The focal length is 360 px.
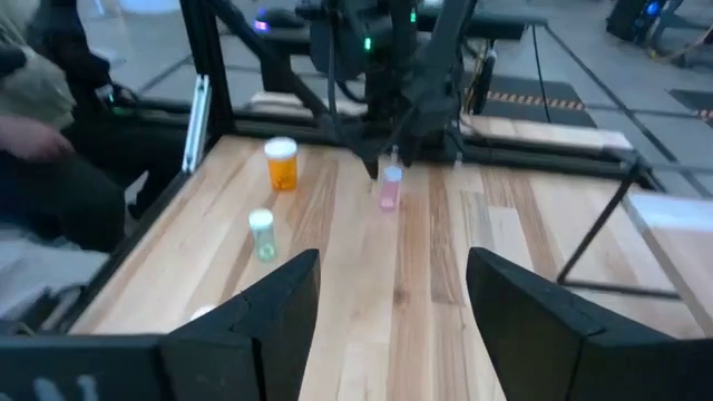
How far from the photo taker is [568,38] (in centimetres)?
408.6

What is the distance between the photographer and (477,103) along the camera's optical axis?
129.5 centimetres

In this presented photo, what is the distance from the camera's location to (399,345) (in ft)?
1.206

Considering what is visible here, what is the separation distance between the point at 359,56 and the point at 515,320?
29.8 cm

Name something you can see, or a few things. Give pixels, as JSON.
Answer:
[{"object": "person", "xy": [45, 134]}]

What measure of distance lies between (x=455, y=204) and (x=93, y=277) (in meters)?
0.473

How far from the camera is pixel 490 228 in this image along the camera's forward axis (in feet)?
1.660

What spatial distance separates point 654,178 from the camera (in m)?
0.590

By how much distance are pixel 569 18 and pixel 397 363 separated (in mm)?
5782

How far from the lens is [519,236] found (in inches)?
19.60

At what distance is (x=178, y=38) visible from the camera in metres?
3.447

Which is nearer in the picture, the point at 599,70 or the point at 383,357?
the point at 383,357

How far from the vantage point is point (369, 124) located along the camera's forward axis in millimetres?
401

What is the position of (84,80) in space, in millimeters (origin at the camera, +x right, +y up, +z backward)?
(-479, 208, -614)

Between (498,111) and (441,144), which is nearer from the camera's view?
(441,144)

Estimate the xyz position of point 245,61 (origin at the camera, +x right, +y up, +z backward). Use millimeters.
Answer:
(-953, 1146, -2940)

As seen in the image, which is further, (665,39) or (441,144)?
(665,39)

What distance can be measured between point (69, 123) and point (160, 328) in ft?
1.729
